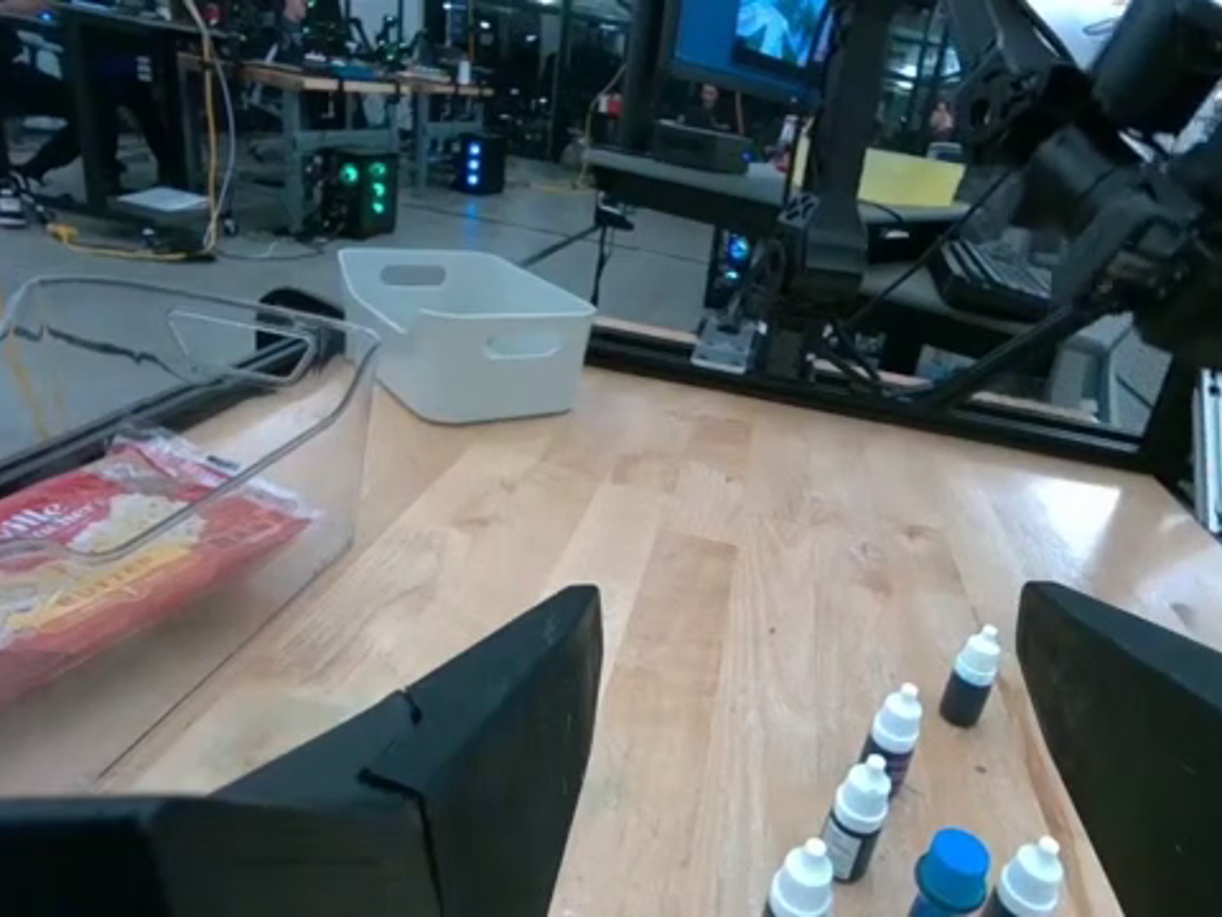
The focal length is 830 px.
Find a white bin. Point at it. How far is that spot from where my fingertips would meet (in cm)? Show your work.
Where the fingertips would meet: pixel (808, 612), depth ~ 11.0 cm
White bin: pixel (479, 327), depth ~ 56.3 cm
Forward = object depth - fingertip depth = 56.3 - 11.0 = 45.3 cm
Right of the fingertips ~ -18.2 cm
Down from the fingertips ~ -11.5 cm
Total distance = sqrt(forward**2 + right**2 + down**2) = sqrt(45.3**2 + (-18.2)**2 + (-11.5)**2) = 50.2 cm
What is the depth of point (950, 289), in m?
1.006
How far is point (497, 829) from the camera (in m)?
0.071
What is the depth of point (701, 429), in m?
0.670
